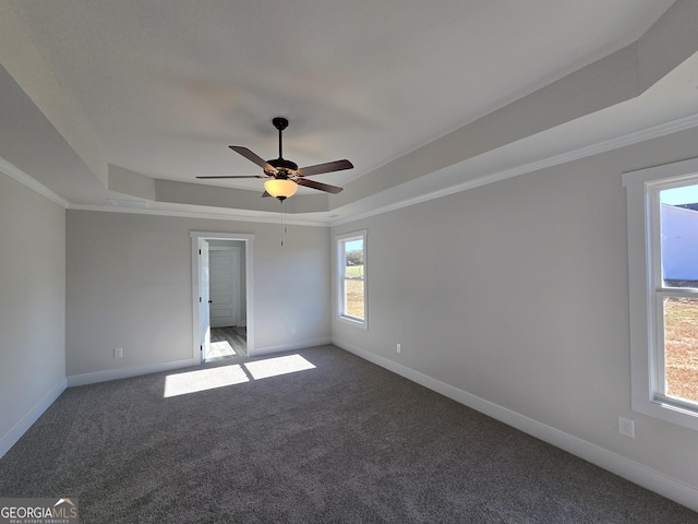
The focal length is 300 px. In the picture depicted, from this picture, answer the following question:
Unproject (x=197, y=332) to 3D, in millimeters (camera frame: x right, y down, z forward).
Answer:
(-2391, 1113, 4773)

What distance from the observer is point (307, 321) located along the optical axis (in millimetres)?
5766

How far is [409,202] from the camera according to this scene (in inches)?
161

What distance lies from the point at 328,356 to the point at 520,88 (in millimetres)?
4436

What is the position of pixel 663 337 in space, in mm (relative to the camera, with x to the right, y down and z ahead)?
(2146, 517, 2057)

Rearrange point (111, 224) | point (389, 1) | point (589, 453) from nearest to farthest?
point (389, 1)
point (589, 453)
point (111, 224)

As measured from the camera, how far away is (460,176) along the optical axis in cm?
307

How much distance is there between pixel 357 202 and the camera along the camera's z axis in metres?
4.17

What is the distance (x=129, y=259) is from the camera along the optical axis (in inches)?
170

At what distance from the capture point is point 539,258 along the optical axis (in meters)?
2.69

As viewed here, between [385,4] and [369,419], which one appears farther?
[369,419]

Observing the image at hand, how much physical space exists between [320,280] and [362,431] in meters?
3.40

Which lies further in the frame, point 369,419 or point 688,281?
point 369,419

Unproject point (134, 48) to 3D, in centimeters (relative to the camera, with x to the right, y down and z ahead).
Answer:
(-115, -115, 162)

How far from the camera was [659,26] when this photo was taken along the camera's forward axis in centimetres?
145

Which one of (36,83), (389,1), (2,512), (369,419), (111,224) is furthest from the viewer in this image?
(111,224)

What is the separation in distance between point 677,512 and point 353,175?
154 inches

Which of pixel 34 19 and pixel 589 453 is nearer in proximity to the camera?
pixel 34 19

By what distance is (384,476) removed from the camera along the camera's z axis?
2.20 m

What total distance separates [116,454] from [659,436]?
13.3 ft

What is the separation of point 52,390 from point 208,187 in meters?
3.05

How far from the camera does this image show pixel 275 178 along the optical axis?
242cm

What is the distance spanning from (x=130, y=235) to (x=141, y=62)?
332cm
